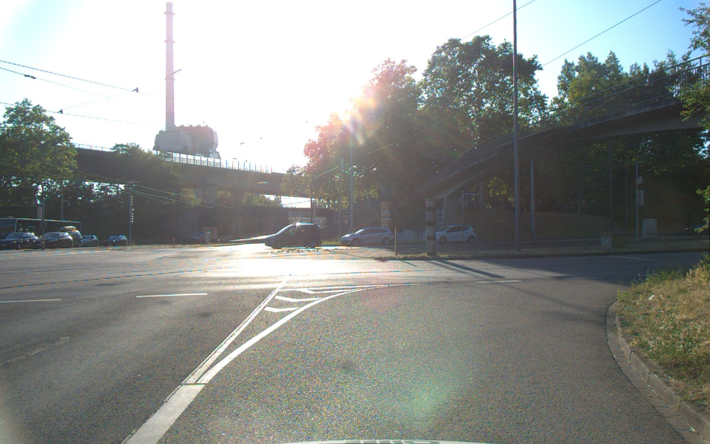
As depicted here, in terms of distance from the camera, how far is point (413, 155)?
72.8 meters

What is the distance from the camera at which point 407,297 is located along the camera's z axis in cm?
1280

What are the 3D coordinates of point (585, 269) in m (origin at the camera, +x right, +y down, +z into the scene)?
(7.78, 1.67, 20.65)

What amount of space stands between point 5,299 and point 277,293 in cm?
566

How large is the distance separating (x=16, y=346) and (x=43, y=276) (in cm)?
1180

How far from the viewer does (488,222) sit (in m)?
69.1

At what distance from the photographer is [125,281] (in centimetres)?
1650

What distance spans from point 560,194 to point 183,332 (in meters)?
68.7

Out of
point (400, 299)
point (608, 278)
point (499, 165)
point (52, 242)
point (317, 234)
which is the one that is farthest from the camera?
point (52, 242)

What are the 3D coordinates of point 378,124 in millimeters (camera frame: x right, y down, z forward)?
(2194, -10853, 72420)

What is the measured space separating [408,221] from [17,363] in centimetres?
6335

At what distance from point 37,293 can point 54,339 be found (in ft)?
20.2

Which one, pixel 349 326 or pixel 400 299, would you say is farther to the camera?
pixel 400 299

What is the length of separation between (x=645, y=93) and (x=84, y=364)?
25819mm

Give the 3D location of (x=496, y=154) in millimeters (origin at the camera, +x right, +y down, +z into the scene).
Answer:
(10174, -4529, 44718)

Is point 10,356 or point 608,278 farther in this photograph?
point 608,278

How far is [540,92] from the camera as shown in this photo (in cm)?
6877

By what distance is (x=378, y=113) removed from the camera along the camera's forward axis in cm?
7250

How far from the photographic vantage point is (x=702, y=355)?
6.14 meters

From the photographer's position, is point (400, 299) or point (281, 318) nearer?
point (281, 318)

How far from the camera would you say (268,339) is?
807 centimetres

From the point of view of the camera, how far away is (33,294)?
1349 centimetres

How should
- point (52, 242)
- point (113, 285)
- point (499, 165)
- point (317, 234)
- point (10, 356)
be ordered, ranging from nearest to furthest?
point (10, 356)
point (113, 285)
point (317, 234)
point (499, 165)
point (52, 242)
